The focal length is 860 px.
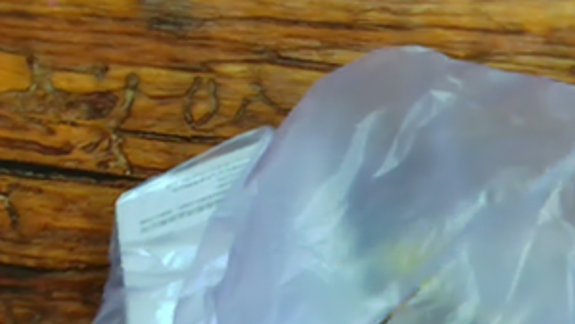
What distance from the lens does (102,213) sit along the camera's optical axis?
0.436m

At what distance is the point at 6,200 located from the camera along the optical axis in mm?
433

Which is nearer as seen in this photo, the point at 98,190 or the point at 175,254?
the point at 175,254

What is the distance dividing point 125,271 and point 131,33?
0.413ft

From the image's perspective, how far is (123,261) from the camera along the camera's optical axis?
0.400 meters

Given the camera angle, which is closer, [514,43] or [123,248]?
[123,248]

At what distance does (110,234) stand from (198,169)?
5.9cm

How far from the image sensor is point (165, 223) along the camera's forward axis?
0.406 meters

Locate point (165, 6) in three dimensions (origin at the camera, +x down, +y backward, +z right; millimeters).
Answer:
(-80, -448, -63)

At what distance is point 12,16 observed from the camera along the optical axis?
1.450ft

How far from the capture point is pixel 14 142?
43.6 centimetres

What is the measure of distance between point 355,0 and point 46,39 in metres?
0.160

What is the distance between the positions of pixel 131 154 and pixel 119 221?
3.9cm

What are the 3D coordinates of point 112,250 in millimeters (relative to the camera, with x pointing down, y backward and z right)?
(44, -426, -87)

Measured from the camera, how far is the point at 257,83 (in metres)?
0.449

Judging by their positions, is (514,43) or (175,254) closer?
(175,254)

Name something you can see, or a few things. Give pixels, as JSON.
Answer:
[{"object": "bag", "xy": [451, 252]}]

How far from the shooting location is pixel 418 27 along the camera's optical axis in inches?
18.03
